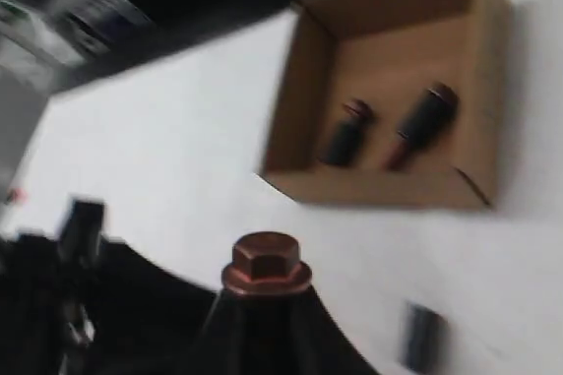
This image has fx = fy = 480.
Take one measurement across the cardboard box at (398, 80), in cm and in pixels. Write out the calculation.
Real size ≈ 16.0 cm
Opposite edges: (284, 73), (503, 88)
Size in the image = √((503 − 284)² + (88 − 73)²) = 220 px
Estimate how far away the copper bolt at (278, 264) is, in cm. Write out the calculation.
Real size ≈ 1.6 cm
Opposite edges: (230, 264), (305, 264)
Size in the image = 305 − 230 = 75 px
Depth = focal length × real size / size in the image = 480 × 1.6 / 75 = 10.2 cm
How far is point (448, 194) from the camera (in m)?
0.282
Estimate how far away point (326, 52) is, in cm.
42.7
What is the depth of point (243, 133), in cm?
47.3
